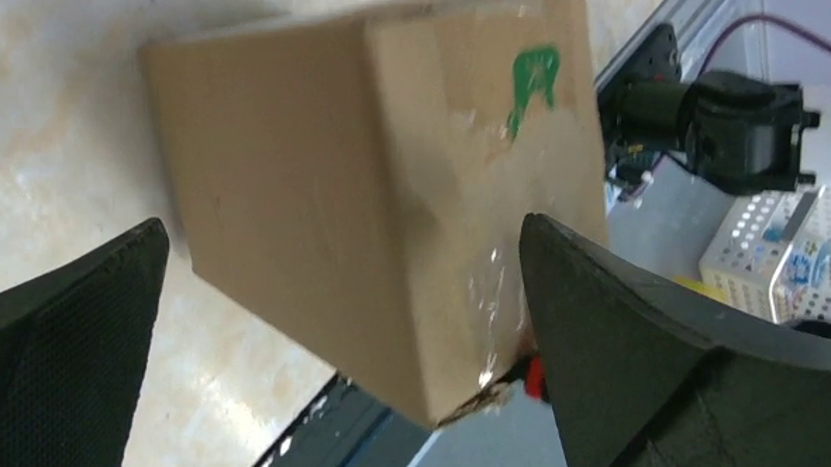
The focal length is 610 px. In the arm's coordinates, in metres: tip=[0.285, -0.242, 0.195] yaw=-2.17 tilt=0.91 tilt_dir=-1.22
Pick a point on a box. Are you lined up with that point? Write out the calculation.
Box: pixel (375, 128)
Where the gripper would land if lowered straight down: (122, 139)
Gap right in the image ≈ 0.012 m
Gap up in the image ≈ 0.023 m
Image right, in the arm's axes = (cos(yaw), sin(yaw)) = (cos(-2.17), sin(-2.17)) = (-0.564, -0.826)
Image up, in the arm's axes = (-sin(yaw), cos(yaw)) = (0.826, -0.564)
Move = gap right * image right + gap up * image up = 0.012 * (-0.564, -0.826) + 0.023 * (0.826, -0.564) = (0.012, -0.023) m
New position = tip + move = (0.285, -0.242) + (0.012, -0.023) = (0.297, -0.265) m
Distance to move = sqrt(0.012^2 + (-0.023)^2) = 0.026 m
Lined up (within 0.02 m)? 0.026 >= 0.02, so no
